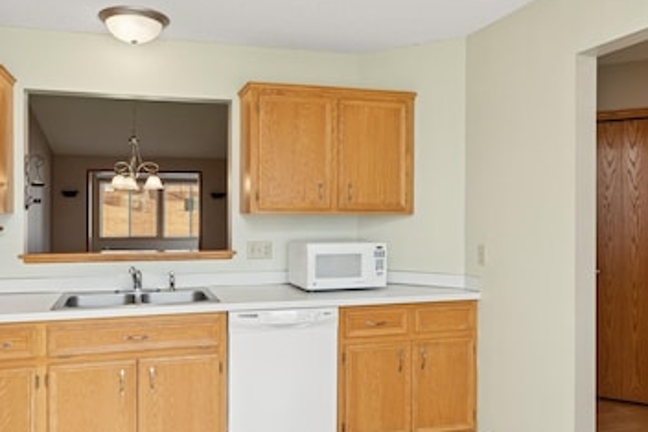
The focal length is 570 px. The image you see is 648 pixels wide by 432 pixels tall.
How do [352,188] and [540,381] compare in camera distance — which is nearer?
[540,381]

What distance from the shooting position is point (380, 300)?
10.1 feet

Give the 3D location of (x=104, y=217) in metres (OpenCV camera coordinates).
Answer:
(-2.60, 0.02, 6.49)

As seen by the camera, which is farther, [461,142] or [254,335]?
[461,142]

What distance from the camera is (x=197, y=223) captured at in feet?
22.0

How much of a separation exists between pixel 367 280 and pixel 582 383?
3.86 ft

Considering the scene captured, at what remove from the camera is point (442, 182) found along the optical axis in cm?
354

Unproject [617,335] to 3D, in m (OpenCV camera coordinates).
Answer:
(2.02, 0.83, 4.14)

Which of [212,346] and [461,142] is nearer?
[212,346]

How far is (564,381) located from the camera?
8.98ft

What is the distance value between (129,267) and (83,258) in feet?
0.87

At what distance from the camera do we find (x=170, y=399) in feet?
9.02

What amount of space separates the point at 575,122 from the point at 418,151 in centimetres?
109

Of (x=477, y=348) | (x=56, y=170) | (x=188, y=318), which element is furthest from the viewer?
(x=56, y=170)

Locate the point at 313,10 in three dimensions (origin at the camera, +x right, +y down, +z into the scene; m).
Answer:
(-0.06, -1.06, 2.93)

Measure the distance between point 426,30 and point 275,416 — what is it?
2.30 meters

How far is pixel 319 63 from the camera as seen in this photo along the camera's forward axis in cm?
369

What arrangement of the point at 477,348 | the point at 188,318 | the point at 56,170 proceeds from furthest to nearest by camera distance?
1. the point at 56,170
2. the point at 477,348
3. the point at 188,318

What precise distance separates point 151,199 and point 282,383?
4230 mm

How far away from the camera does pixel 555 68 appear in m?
2.79

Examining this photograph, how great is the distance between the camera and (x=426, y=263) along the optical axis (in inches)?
141

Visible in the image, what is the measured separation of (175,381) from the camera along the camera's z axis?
9.04 ft

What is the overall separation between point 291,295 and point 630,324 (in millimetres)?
2492
